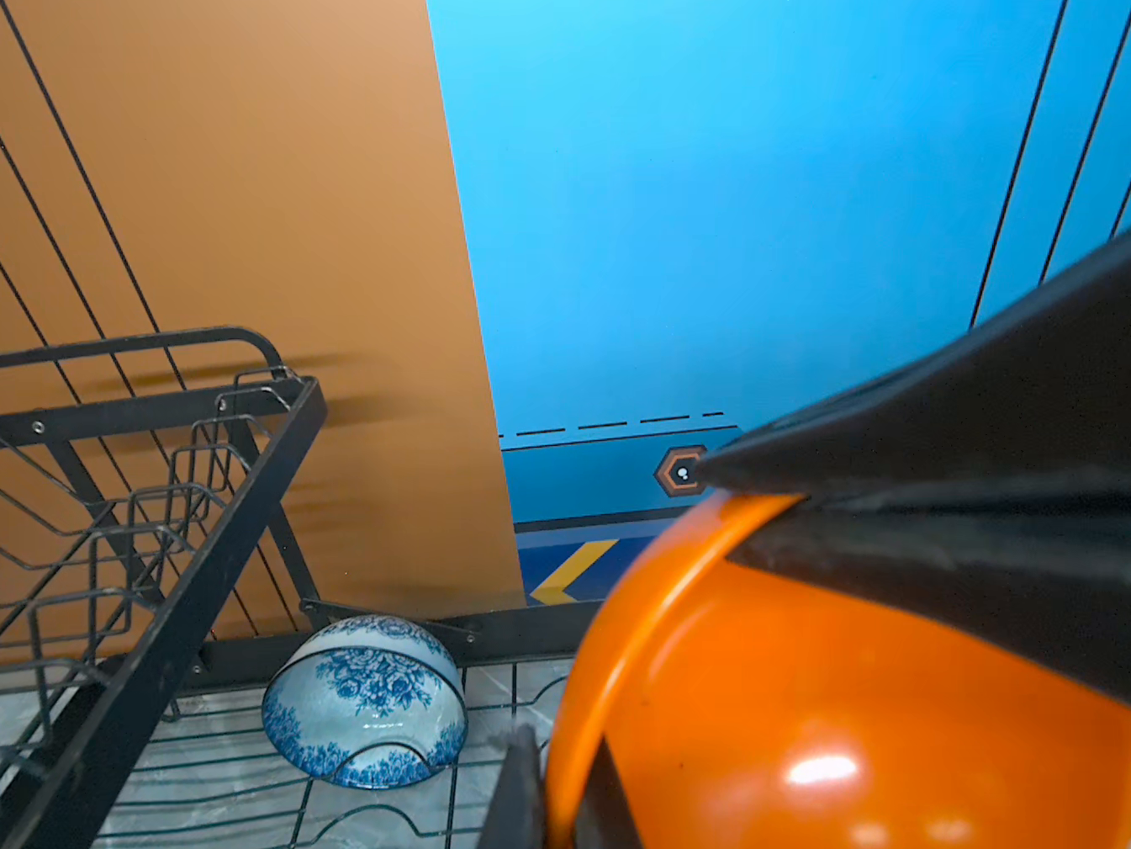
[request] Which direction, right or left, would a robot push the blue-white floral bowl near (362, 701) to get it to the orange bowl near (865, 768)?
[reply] right
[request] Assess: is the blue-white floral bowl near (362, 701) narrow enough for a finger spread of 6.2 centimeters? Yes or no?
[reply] no
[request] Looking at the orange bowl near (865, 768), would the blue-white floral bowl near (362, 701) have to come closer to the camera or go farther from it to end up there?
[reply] closer
